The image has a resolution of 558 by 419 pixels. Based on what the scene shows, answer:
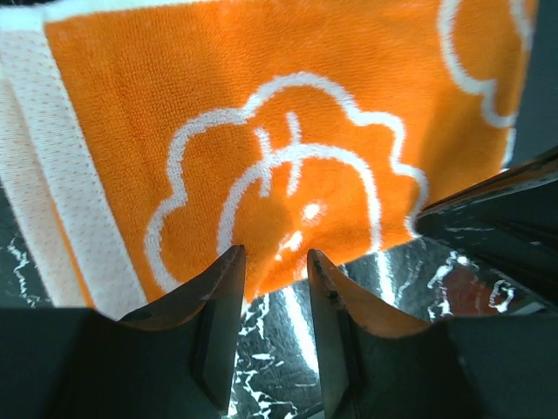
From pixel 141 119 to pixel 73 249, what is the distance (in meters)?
0.062

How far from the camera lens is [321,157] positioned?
0.517 feet

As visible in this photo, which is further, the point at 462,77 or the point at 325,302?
the point at 462,77

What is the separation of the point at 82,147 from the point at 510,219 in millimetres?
179

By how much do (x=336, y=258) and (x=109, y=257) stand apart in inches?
4.34

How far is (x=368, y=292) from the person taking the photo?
0.094 metres

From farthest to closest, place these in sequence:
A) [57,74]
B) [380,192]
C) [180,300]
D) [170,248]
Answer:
[380,192] → [170,248] → [57,74] → [180,300]

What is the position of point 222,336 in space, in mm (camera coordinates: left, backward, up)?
(17, -98, -36)

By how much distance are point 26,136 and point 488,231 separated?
19.6 cm

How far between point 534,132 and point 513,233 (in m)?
0.118

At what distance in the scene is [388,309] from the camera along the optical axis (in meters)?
0.082

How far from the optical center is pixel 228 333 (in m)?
0.111

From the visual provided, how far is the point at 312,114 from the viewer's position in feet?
0.481

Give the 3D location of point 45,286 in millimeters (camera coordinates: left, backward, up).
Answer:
(109, -156, -34)

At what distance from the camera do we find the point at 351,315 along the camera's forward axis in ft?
0.249

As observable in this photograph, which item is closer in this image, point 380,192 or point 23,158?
point 23,158

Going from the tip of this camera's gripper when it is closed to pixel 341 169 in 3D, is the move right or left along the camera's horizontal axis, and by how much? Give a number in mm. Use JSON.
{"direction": "right", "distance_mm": 31}

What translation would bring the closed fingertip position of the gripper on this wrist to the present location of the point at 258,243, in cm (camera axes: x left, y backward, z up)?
(0.8, -1.1, 0.5)

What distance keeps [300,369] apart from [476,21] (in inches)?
9.16

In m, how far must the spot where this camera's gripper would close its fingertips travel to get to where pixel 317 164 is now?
0.047

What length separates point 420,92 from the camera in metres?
0.156

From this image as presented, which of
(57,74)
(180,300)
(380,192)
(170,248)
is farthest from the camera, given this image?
(380,192)

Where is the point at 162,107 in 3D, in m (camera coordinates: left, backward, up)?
(0.045, -0.129, 0.040)

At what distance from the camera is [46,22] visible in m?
0.115

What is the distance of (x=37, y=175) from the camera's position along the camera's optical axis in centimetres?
12.9

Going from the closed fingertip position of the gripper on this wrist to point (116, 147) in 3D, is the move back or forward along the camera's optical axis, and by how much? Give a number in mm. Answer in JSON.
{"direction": "back", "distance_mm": 21}
